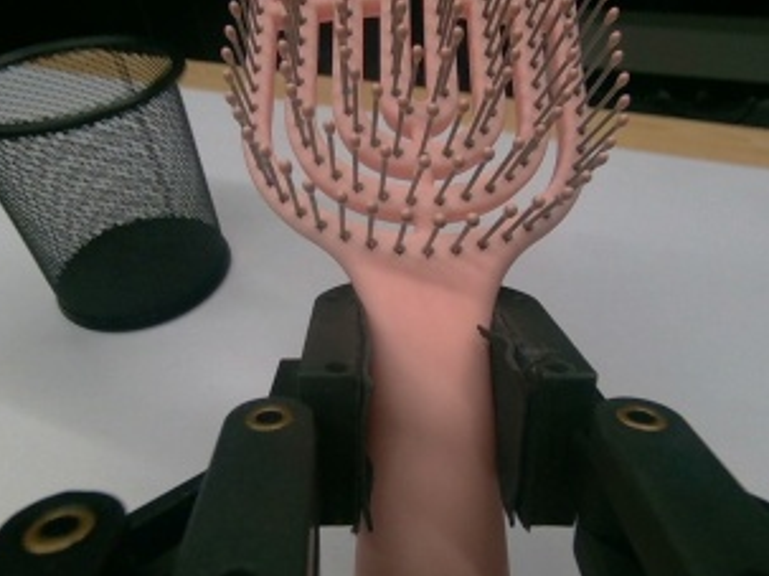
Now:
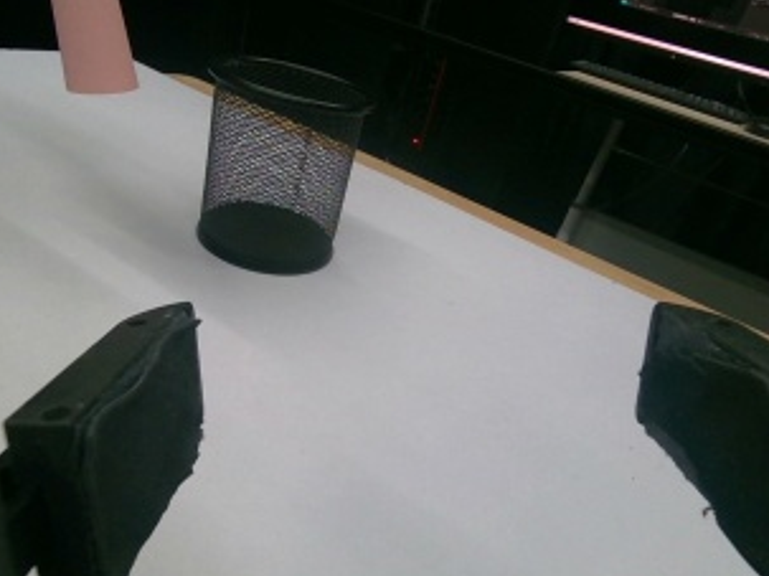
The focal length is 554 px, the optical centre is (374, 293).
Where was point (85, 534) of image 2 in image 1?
on the gripper
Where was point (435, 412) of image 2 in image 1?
hidden
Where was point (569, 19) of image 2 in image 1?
out of view
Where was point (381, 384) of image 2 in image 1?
hidden
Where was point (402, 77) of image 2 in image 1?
out of view
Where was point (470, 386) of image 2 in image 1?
hidden
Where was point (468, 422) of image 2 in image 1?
hidden
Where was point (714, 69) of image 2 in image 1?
out of view
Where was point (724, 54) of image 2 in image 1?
out of view
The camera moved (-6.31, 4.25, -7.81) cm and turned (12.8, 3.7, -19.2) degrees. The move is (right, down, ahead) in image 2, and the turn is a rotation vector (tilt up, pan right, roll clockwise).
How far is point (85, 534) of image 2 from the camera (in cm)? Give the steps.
In image 1: it moves with the camera, so can't triangulate
Depth by eye ~ 6.3 cm
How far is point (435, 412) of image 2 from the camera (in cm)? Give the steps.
In image 1: hidden, so can't triangulate
Depth by eye ~ 24.5 cm
